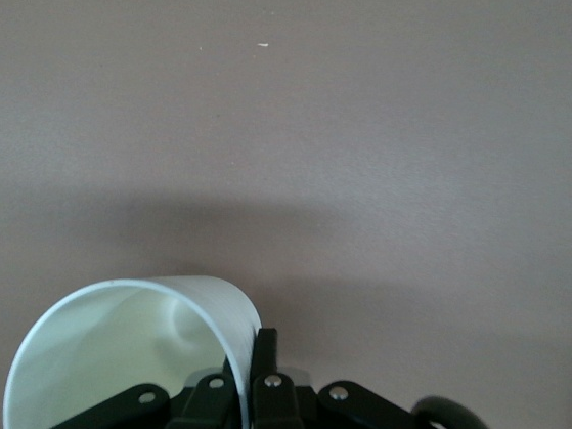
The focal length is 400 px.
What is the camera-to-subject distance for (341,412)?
0.338ft

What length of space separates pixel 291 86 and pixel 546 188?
0.162m

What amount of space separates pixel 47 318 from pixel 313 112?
0.174 metres

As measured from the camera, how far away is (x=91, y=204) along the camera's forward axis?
246 millimetres

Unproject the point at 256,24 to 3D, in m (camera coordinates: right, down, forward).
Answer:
(-0.018, -0.117, 0.239)

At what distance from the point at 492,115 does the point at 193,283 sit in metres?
0.196

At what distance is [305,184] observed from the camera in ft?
0.784

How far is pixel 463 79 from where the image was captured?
233mm

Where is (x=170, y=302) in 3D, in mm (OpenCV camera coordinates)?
(-60, 45, 205)

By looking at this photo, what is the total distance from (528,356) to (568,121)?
0.458 feet

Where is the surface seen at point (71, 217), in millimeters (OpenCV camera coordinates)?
(-136, 2, 247)

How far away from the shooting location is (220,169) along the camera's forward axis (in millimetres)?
242

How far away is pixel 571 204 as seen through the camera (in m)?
0.231

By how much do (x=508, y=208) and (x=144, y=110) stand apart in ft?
0.745

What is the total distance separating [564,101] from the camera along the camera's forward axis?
0.230 m

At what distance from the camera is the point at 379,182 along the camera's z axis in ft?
0.777

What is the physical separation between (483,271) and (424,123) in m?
0.094

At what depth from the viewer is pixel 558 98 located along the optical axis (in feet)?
0.756
